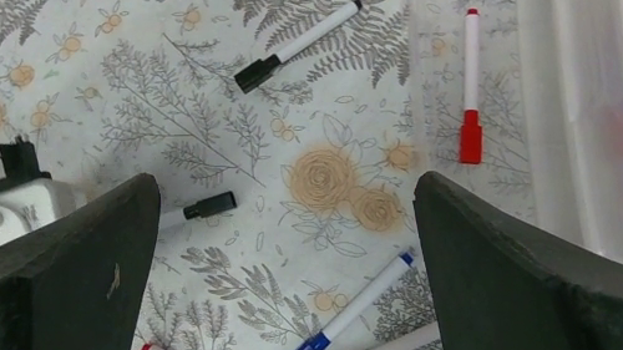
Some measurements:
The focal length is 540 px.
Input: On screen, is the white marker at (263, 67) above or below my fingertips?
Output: The white marker at (263, 67) appears above the fingertips in the image.
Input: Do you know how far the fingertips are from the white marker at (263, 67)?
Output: Approximately 0.230 meters.
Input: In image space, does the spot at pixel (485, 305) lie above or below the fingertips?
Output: In the photo, the spot at pixel (485, 305) is below the fingertips.
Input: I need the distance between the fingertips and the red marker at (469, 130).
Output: About 0.222 meters from the red marker at (469, 130).
